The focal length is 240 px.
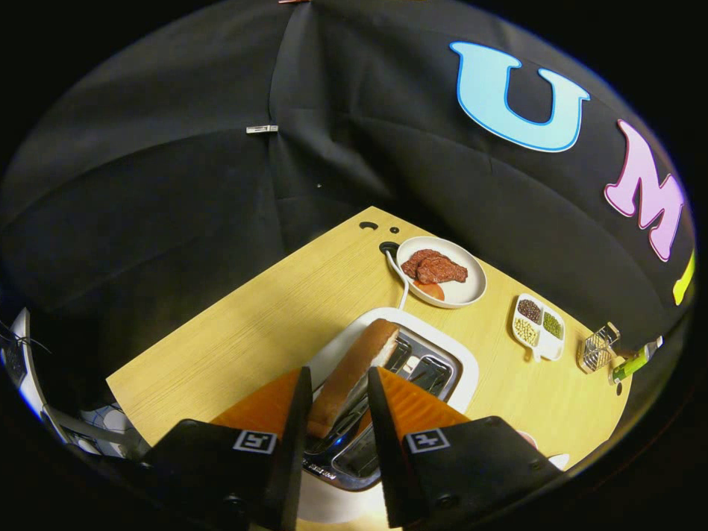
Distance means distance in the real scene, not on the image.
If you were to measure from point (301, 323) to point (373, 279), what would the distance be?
170mm

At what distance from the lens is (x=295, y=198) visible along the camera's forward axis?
783 millimetres

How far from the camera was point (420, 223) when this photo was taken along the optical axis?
0.667 meters

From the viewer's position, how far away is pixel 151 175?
37.7 centimetres

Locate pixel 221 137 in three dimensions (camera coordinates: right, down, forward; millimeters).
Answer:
(-332, -383, 477)

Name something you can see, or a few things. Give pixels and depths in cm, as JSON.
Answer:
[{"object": "table", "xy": [247, 333], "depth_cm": 33.8}]

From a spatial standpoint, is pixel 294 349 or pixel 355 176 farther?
pixel 355 176

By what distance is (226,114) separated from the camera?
443 mm

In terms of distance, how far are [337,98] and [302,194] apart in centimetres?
38.4

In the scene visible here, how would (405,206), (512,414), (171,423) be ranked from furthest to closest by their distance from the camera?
(405,206) → (512,414) → (171,423)

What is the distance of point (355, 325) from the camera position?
7.73 inches

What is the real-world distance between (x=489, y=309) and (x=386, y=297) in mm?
218

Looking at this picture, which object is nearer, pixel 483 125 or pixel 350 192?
pixel 483 125

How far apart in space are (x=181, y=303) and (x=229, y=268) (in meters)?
0.205

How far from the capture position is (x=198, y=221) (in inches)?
21.79

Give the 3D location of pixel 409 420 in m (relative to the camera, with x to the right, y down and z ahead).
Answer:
(0.024, 0.073, 0.081)

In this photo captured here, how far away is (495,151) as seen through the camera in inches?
16.87

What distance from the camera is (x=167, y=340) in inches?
11.69
